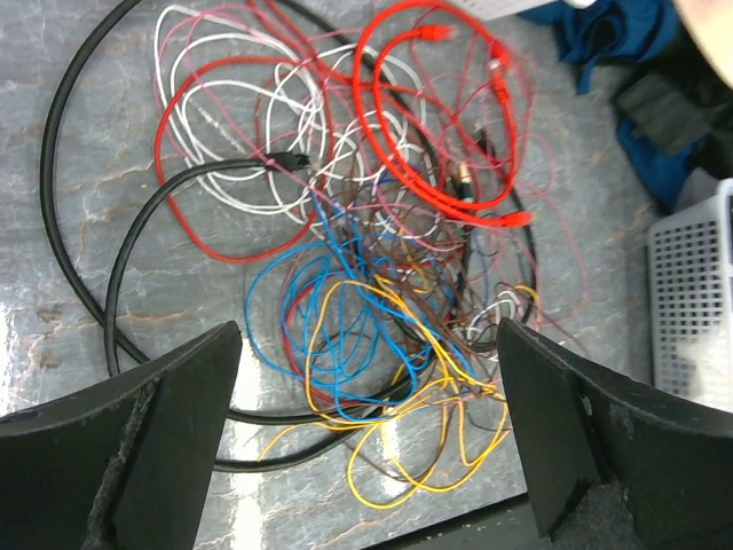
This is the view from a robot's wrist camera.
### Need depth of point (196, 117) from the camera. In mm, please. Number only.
299

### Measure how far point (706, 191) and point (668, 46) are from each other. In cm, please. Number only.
21.2

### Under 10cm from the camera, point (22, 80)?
No.

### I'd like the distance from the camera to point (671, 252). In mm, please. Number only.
556

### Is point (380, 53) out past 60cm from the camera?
No.

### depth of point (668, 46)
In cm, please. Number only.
52.9

